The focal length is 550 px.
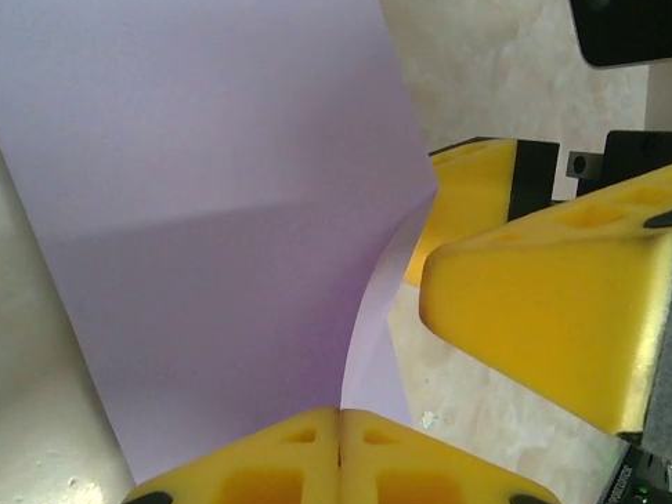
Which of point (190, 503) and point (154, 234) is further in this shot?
point (154, 234)

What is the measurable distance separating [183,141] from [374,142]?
4.8cm

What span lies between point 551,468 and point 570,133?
0.192m

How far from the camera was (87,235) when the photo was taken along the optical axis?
0.369 ft

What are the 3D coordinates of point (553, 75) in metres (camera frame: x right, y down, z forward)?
(0.125, -0.102, 0.309)

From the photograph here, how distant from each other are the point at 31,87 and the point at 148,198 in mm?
31

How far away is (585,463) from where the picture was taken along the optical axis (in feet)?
1.075

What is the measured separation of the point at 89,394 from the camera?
11.4cm

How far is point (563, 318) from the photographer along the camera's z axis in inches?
3.38

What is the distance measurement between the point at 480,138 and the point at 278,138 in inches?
3.30

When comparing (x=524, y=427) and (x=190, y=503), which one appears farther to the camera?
(x=524, y=427)

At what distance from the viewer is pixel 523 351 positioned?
0.296 feet

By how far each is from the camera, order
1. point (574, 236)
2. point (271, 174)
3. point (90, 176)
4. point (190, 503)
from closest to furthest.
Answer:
point (190, 503) < point (574, 236) < point (90, 176) < point (271, 174)

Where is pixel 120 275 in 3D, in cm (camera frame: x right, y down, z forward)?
(-4.6, 0.5, 11.7)

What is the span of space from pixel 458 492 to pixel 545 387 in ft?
0.095

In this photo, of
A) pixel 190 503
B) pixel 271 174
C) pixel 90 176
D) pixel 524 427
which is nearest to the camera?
pixel 190 503

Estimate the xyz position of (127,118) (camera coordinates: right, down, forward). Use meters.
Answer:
(-0.046, -0.029, 0.118)

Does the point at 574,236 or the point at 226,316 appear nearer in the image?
the point at 574,236

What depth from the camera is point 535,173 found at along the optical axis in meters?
0.170

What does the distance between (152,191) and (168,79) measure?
26 millimetres

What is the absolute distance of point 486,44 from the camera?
0.815 ft

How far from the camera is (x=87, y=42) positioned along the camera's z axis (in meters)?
0.112

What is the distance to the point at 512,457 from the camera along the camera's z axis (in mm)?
257
